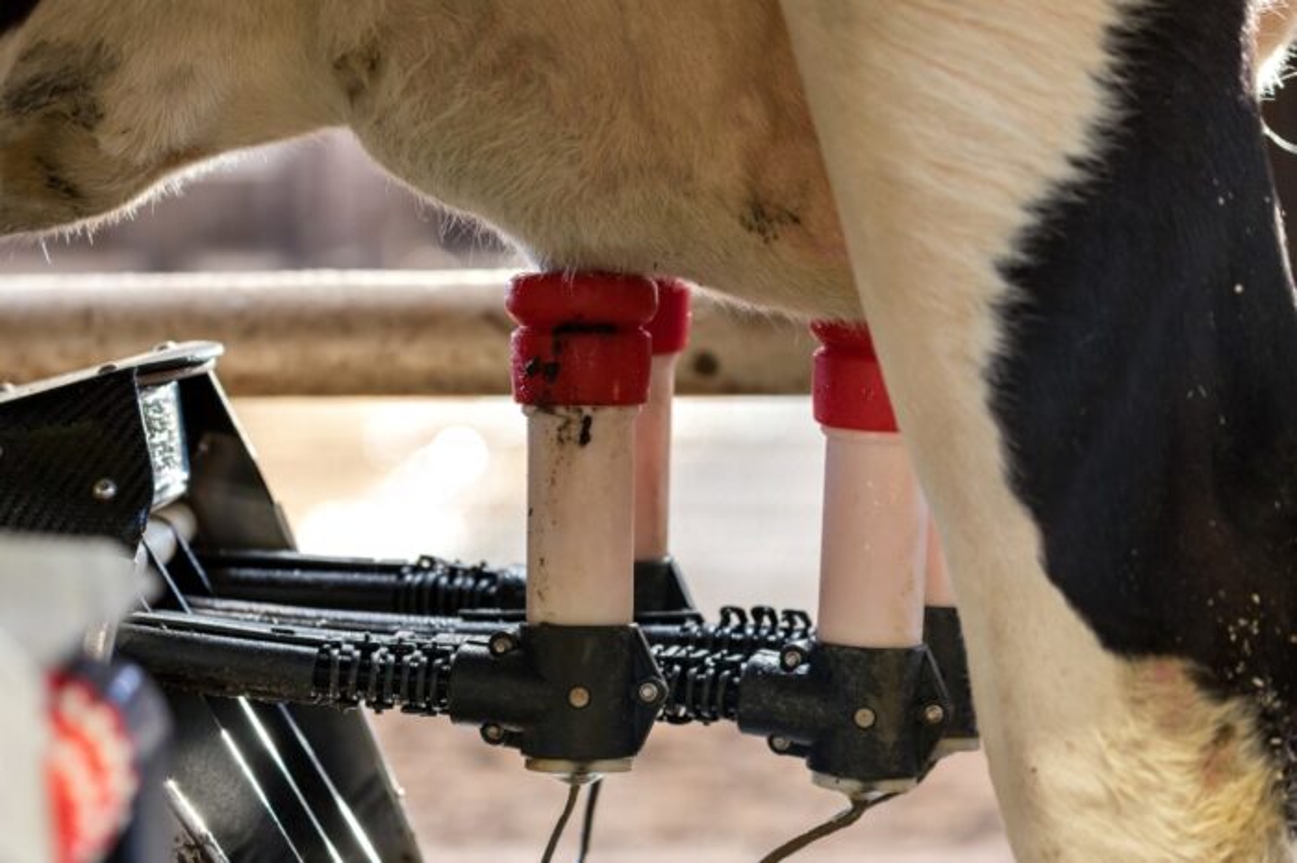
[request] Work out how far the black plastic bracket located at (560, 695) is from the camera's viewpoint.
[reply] roughly 148 centimeters
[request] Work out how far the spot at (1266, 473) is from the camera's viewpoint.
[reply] roughly 131 centimeters
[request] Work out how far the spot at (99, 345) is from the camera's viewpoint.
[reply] roughly 212 centimeters
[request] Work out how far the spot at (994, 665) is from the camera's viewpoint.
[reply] roughly 130 centimeters
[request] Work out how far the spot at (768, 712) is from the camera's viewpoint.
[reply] roughly 149 centimeters
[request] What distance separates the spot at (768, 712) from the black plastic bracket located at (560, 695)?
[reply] roughly 10 centimeters
